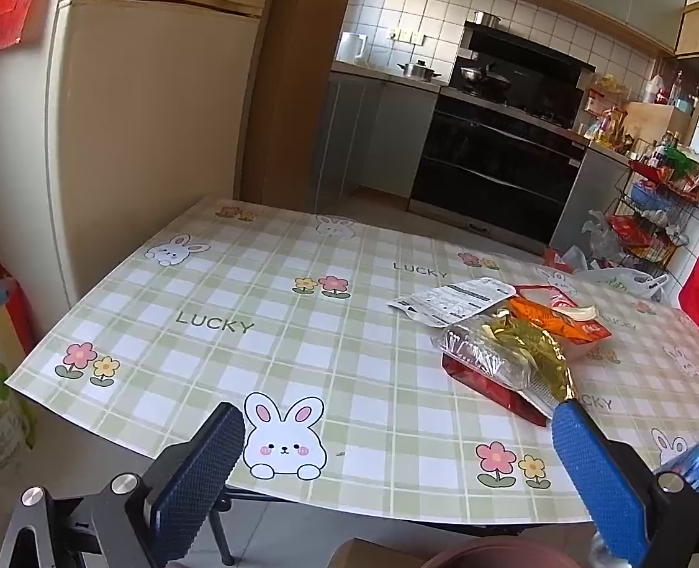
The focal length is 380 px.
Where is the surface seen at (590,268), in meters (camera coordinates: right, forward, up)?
(1.174, 1.610, 0.084)

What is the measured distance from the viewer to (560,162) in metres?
1.873

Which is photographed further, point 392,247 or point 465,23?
point 465,23

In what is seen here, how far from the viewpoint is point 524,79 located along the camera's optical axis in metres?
2.060

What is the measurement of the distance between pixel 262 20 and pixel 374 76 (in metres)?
1.144

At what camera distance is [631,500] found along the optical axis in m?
0.055

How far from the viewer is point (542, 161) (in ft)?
6.262

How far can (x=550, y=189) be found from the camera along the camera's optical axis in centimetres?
196.5

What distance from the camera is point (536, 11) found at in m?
1.894

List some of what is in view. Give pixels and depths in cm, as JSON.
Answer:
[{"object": "orange packet", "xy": [558, 320], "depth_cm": 43.6}, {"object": "table", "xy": [249, 328], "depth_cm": 42.8}, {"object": "white printed wrapper", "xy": [454, 300], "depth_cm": 50.0}, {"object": "fridge", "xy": [150, 117], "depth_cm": 52.6}]

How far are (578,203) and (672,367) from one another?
66.67 inches

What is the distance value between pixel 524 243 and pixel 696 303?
1.331 metres

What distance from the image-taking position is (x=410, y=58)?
2339 mm

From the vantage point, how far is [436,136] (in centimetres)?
205.0

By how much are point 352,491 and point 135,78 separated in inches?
24.08

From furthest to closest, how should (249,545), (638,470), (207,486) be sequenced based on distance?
(249,545) > (207,486) > (638,470)

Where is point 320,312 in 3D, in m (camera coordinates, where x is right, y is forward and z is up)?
(-0.036, 0.478, -0.036)

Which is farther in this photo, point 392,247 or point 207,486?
point 392,247
